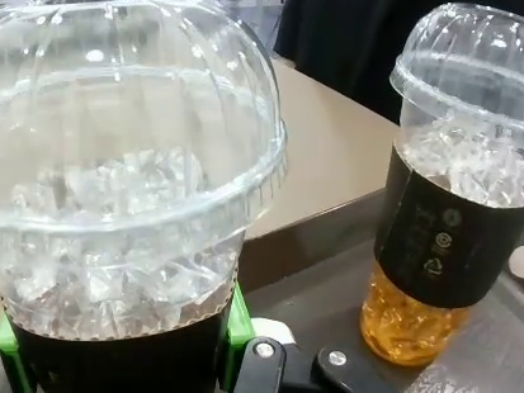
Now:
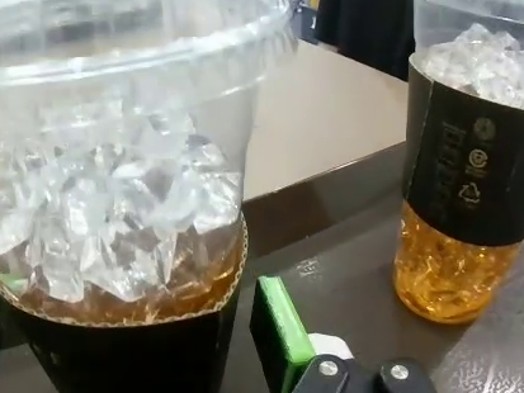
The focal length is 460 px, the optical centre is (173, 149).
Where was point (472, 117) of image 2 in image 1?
[442, 206]
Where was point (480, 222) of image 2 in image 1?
[439, 289]
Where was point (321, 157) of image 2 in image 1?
[301, 196]
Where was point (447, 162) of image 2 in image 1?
[416, 239]
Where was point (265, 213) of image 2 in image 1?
[252, 254]
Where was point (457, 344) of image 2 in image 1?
[412, 383]
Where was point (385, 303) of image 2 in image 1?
[351, 343]
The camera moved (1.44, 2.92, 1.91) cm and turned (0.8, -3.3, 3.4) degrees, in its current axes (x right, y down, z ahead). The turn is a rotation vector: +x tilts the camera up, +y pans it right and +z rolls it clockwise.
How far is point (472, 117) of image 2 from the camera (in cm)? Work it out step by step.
Match in image 1: (442, 206)
Lens distortion: too large to triangulate
Depth by eye ≈ 13.3 cm
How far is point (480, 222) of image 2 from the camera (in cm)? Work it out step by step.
Match in image 1: (439, 289)
Lens distortion: too large to triangulate
Depth by eye ≈ 14.6 cm
